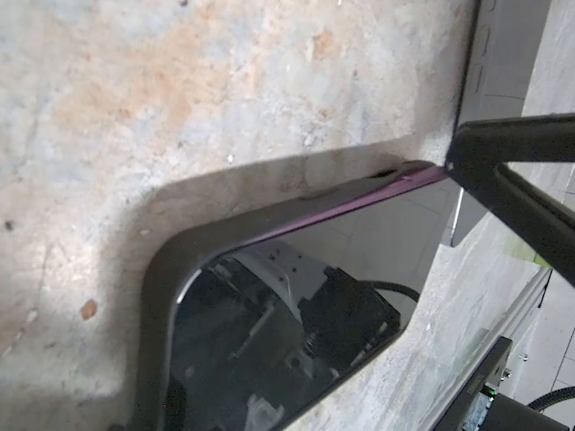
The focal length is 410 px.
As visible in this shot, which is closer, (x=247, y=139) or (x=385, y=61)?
(x=247, y=139)

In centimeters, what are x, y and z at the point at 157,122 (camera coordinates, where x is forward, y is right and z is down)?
(7.8, -2.6, -1.7)

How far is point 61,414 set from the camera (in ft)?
0.250

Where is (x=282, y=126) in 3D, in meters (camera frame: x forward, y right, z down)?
(0.113, -0.002, -0.022)

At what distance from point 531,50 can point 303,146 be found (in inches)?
6.81

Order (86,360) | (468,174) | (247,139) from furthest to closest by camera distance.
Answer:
(468,174), (247,139), (86,360)

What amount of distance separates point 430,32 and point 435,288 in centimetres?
14.9

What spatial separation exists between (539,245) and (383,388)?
0.119 metres

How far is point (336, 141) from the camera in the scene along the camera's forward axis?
0.137 m

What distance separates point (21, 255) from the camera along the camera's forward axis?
0.200ft

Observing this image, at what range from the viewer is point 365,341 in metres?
0.172

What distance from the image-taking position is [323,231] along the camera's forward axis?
122 millimetres

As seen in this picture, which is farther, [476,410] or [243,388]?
[476,410]

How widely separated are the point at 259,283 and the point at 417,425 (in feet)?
0.960

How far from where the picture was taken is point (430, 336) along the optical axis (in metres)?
0.297

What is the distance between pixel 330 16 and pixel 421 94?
2.90 inches

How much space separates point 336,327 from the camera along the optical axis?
14.7 cm

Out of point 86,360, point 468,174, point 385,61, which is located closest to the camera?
point 86,360

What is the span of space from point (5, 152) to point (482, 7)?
0.195m

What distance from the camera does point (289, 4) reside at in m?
0.102

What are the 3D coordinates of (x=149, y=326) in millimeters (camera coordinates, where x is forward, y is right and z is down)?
(85, -30, 23)

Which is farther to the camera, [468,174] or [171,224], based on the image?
[468,174]

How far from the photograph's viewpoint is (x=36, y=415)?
0.235 feet
